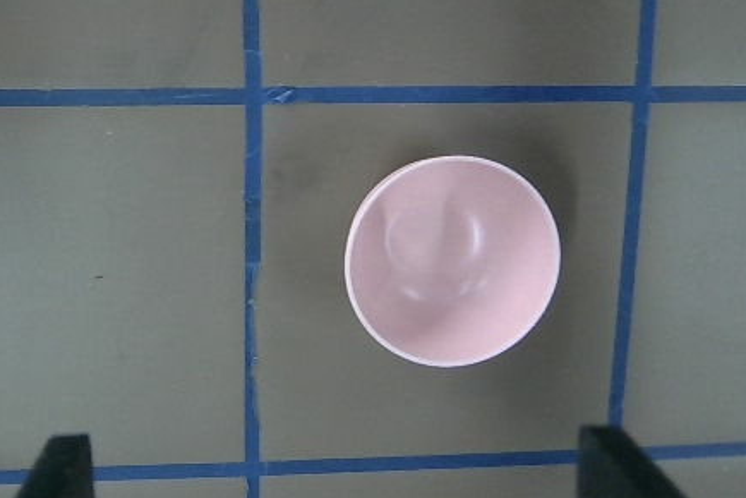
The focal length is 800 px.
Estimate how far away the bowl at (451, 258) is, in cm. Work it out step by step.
Real size ≈ 11.6 cm
Edge pixels: (452, 157), (452, 364)
Size in pixels = 364 - 157 = 207 px
Depth = focal length * real size / size in pixels = 800 * 11.6 / 207 = 44.8 cm
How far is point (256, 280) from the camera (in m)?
0.482
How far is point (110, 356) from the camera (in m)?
0.483
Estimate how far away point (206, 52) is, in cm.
45.5
